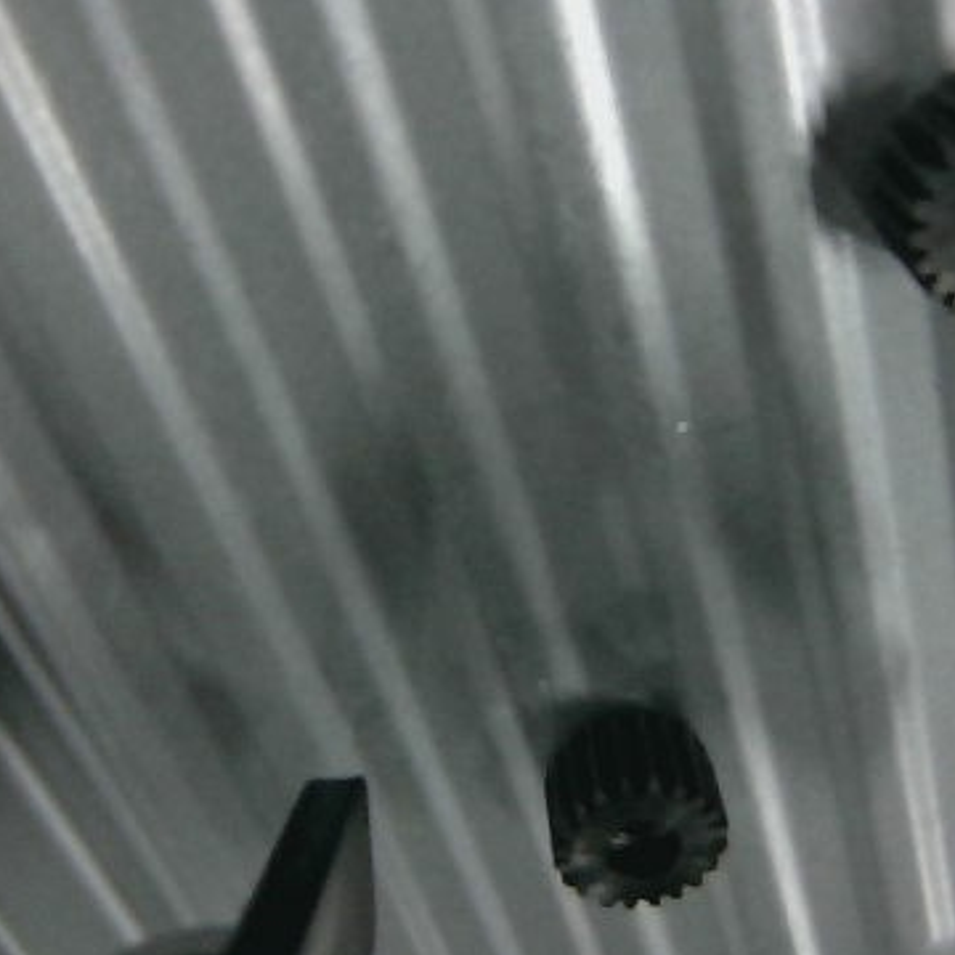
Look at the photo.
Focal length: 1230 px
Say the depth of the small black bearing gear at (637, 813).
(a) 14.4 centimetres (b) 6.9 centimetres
a
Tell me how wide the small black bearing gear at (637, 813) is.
2.0 centimetres
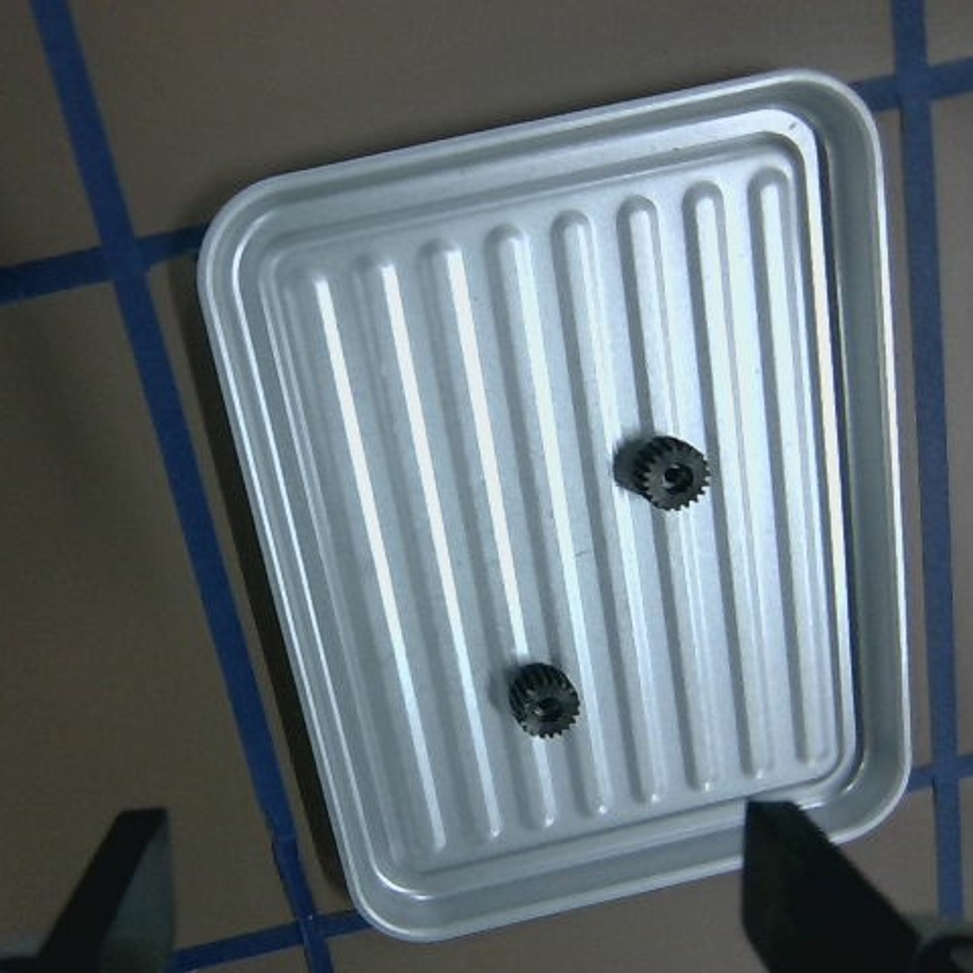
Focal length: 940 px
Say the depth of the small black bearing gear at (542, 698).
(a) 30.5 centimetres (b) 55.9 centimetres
a
